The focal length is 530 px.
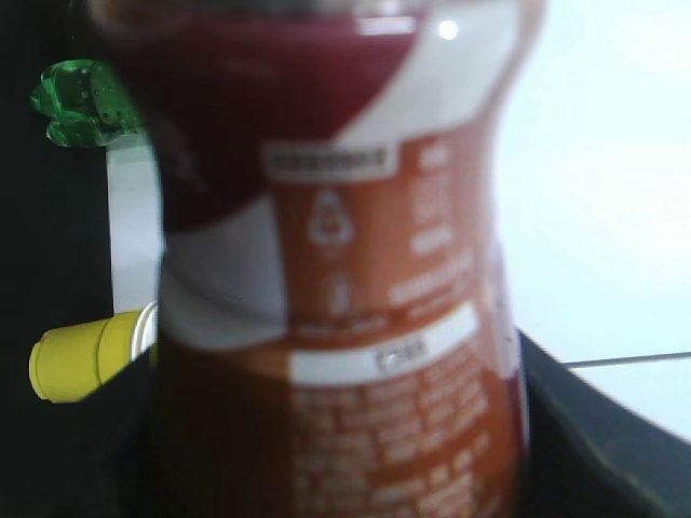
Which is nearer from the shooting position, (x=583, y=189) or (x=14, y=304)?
(x=14, y=304)

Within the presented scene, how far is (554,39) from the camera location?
1.167 feet

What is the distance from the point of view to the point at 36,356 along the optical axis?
0.773 feet

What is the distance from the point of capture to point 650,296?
1.152ft

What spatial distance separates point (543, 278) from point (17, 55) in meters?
0.323

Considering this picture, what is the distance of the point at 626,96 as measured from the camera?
35.5cm

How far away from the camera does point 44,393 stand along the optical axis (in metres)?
0.235

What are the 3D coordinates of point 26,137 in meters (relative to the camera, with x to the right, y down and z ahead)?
(-0.151, -0.048, 0.251)

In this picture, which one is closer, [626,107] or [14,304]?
[14,304]

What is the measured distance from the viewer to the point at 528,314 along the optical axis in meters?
0.351

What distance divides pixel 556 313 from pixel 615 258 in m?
0.053

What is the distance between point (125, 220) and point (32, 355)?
0.091 meters

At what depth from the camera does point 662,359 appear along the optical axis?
0.351 metres

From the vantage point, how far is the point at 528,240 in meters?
0.353

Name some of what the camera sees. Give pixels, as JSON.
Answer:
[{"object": "bottle", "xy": [340, 281]}]

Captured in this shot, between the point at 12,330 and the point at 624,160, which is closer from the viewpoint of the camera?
the point at 12,330

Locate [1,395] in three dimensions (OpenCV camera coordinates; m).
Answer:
(-0.140, 0.063, 0.216)

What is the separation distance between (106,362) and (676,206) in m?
0.352
